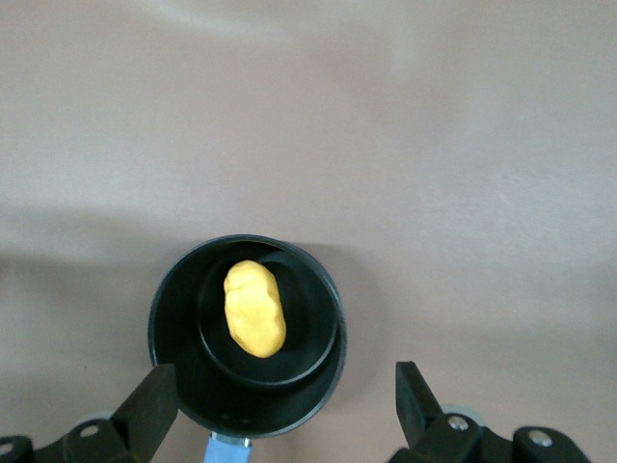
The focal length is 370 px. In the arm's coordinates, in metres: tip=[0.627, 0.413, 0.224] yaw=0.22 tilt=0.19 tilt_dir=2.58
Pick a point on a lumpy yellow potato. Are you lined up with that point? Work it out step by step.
Lumpy yellow potato: pixel (254, 308)
Where the gripper would land: (327, 296)
Offset right in the image ≈ -0.063 m
Offset up in the image ≈ -0.004 m
Image right, in the arm's axes = (cos(yaw), sin(yaw)) = (cos(0.22), sin(0.22)) = (0.976, 0.218)
Image up, in the arm's axes = (-sin(yaw), cos(yaw)) = (-0.218, 0.976)
Move = offset right · image right + offset up · image up = -0.063 · (0.976, 0.218) + (-0.004) · (-0.218, 0.976) = (-0.061, -0.018) m
New position = tip + move = (0.627, 0.413) + (-0.061, -0.018) = (0.566, 0.395) m
Length of the move = √((-0.061)² + (-0.018)²) = 0.064 m
Lined up (within 0.02 m)? 0.064 ≥ 0.02, so no
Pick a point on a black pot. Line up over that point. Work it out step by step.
Black pot: pixel (238, 394)
Where the gripper would land: (327, 296)
Offset right in the image ≈ -0.087 m
Offset up in the image ≈ -0.094 m
Image right, in the arm's axes = (cos(yaw), sin(yaw)) = (cos(0.22), sin(0.22)) = (0.976, 0.218)
Image up, in the arm's axes = (-sin(yaw), cos(yaw)) = (-0.218, 0.976)
Move = offset right · image right + offset up · image up = -0.087 · (0.976, 0.218) + (-0.094) · (-0.218, 0.976) = (-0.064, -0.111) m
New position = tip + move = (0.627, 0.413) + (-0.064, -0.111) = (0.563, 0.302) m
Length of the move = √((-0.064)² + (-0.111)²) = 0.128 m
Lined up before moving (within 0.02 m)? 0.128 ≥ 0.02, so no
